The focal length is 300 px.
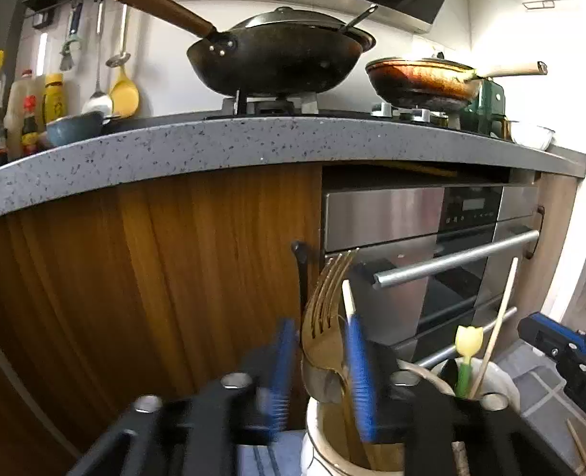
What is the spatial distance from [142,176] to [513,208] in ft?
2.194

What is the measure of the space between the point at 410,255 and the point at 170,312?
1.124 feet

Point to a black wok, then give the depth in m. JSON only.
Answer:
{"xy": [274, 55], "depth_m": 0.410}

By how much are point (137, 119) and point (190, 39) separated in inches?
10.48

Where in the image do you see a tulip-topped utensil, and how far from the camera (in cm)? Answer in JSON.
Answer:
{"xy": [467, 342], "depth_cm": 19.5}

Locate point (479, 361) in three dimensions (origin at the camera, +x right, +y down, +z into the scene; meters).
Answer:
(0.152, 0.102, 0.192)

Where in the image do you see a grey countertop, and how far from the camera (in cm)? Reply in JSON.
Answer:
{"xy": [226, 146], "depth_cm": 24.6}

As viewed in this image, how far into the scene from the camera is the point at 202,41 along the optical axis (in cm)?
40.1

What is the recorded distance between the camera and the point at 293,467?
223 mm

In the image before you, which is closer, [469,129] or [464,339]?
[464,339]

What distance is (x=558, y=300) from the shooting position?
0.789 meters

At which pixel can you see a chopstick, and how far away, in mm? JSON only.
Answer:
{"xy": [499, 318], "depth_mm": 188}

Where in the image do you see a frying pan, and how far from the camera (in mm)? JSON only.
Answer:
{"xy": [423, 79], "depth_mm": 557}

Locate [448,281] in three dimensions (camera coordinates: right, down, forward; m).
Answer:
(0.287, 0.079, 0.489)

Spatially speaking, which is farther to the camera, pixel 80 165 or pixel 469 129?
pixel 469 129

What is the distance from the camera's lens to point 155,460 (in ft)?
0.170

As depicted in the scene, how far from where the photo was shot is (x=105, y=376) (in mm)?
298

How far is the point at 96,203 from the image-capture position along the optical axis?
24.0 centimetres

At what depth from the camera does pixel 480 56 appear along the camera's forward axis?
3.092 feet

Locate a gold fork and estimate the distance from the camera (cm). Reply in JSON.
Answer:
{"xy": [327, 313], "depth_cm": 14.0}

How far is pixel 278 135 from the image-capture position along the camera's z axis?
26.0 cm

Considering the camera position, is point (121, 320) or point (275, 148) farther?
point (121, 320)

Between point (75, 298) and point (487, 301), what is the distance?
2.591 feet
